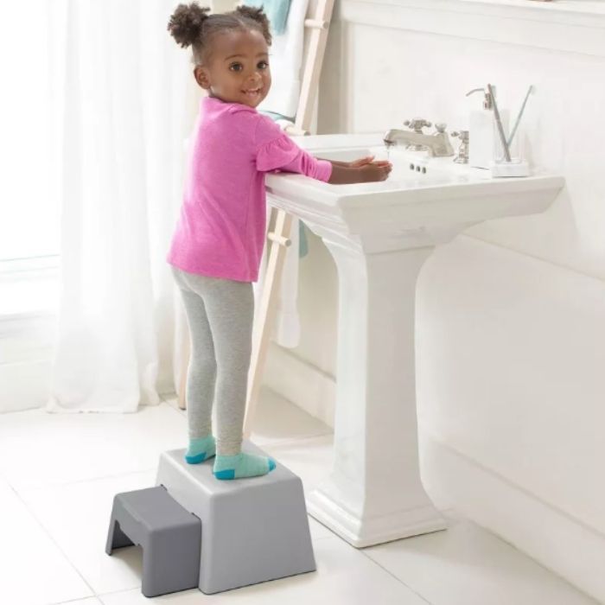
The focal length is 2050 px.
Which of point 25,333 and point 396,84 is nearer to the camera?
point 396,84

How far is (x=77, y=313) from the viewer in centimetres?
621

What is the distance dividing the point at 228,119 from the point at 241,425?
0.72 meters

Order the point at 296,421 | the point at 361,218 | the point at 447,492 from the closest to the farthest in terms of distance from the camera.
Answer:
the point at 361,218 < the point at 447,492 < the point at 296,421

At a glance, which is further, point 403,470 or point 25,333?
point 25,333

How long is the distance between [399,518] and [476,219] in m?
0.84

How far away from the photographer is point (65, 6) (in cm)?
586

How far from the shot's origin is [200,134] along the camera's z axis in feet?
14.6

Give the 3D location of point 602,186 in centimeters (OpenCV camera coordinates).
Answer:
(62, -24, 424)

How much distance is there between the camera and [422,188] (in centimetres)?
424

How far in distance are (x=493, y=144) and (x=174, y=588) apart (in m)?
1.20

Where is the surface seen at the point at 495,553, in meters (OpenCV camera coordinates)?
(0.45, 0.58, 4.77)

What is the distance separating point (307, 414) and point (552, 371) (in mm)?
1847

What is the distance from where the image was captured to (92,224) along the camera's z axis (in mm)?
6122

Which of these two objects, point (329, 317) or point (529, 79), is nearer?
point (529, 79)

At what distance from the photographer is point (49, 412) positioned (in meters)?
6.26

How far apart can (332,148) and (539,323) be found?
792 mm

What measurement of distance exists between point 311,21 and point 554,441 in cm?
153

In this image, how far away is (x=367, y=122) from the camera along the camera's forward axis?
5480mm

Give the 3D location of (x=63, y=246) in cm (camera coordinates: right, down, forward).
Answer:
(-71, -17, 609)

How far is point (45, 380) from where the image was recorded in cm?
636

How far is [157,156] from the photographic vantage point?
6185 millimetres

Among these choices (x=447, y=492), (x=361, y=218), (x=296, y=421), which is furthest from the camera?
(x=296, y=421)
